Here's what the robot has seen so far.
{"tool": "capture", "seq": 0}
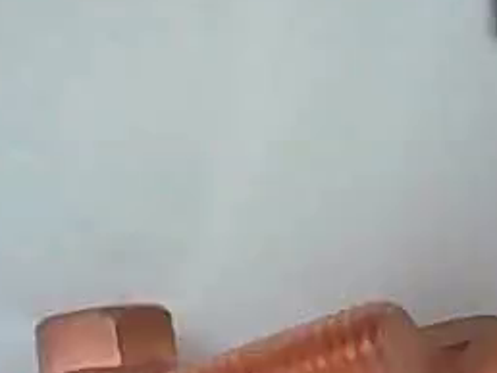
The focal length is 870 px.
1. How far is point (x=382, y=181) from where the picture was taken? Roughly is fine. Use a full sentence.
Point (x=382, y=181) lies at roughly 21 centimeters from the camera.
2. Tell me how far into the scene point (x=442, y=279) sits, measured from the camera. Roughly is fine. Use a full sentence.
The distance from the camera to point (x=442, y=279) is 21 centimeters.
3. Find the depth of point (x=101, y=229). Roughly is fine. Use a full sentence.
The camera is separated from point (x=101, y=229) by 21 centimeters.
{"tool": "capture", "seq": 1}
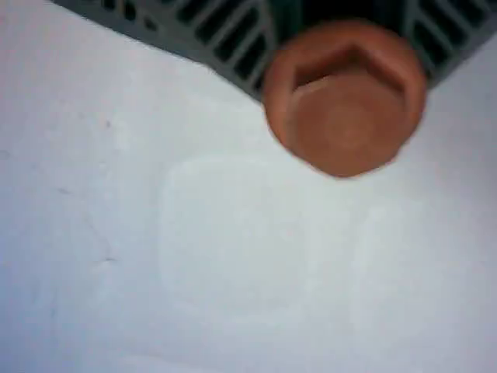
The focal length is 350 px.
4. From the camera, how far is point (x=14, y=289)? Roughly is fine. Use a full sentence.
The camera sees point (x=14, y=289) at a depth of 19 centimeters.
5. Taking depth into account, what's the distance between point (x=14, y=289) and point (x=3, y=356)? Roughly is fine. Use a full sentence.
From point (x=14, y=289) to point (x=3, y=356) it is 4 centimeters.
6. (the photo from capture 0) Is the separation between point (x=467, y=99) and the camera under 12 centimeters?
no
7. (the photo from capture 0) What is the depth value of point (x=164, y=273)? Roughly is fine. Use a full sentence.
Point (x=164, y=273) lies at roughly 21 centimeters from the camera.
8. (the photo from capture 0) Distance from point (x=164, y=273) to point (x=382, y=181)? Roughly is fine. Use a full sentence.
The 3D distance between point (x=382, y=181) and point (x=164, y=273) comes to 6 centimeters.
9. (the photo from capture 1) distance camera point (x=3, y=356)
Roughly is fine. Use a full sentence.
Measured from the camera, point (x=3, y=356) is 19 centimeters away.
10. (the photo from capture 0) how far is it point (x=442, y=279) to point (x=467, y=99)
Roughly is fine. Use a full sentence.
The vector from point (x=442, y=279) to point (x=467, y=99) has a length of 4 centimeters.
